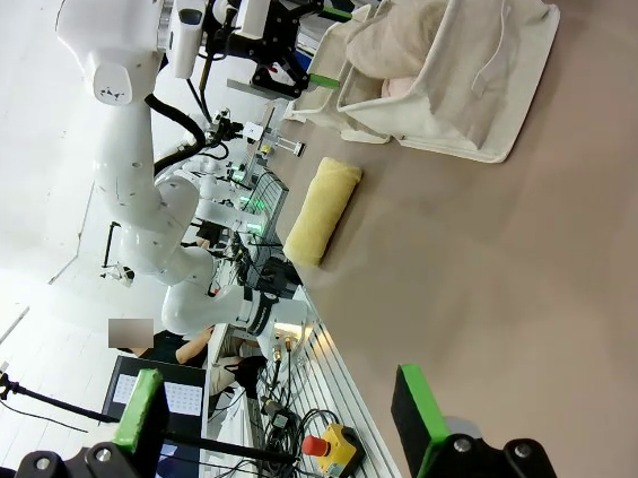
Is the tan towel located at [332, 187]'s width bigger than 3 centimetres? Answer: yep
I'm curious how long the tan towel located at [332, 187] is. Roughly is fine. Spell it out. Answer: twenty-one centimetres
